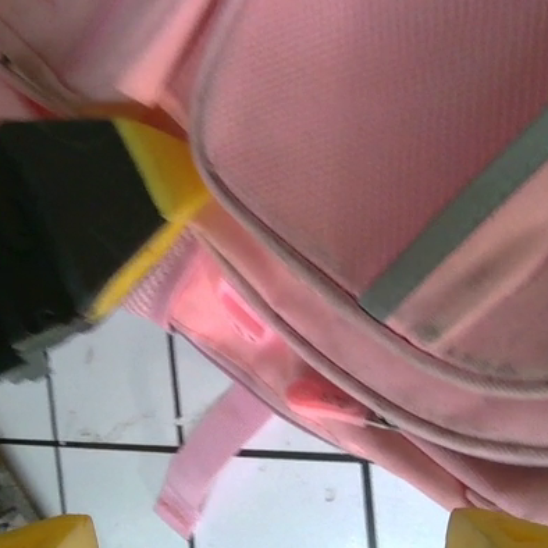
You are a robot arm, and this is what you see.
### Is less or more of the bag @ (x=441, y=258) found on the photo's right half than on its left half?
more

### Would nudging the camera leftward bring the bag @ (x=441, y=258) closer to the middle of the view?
no

